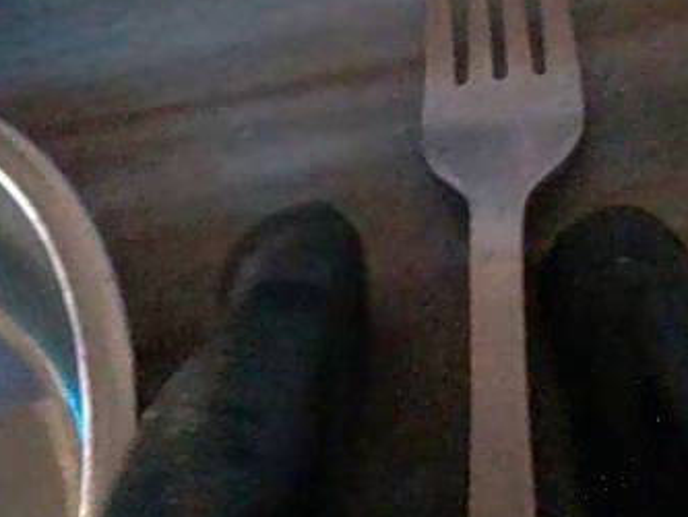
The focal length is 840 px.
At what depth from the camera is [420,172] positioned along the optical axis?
0.387ft

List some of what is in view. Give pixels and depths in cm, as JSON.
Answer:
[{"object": "metal fork", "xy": [494, 187], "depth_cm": 11.2}]

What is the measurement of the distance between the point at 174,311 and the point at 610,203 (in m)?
0.06

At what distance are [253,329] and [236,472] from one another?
0.058 feet

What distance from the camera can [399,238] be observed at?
0.370ft

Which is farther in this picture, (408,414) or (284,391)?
(408,414)

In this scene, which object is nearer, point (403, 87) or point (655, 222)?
point (655, 222)

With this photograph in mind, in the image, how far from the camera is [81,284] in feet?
0.28

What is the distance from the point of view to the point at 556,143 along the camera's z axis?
112 mm

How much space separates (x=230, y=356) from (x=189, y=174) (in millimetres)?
64

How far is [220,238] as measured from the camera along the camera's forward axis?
122mm

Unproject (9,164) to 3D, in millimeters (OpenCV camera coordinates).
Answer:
(-38, -11, 97)

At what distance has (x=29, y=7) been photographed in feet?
0.55

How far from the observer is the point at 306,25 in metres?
0.14

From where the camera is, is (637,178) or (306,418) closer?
(306,418)

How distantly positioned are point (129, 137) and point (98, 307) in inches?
2.48

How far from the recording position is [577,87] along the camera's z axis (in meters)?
0.11

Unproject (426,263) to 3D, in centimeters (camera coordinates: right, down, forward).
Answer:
(1.1, 0.1, 11.0)
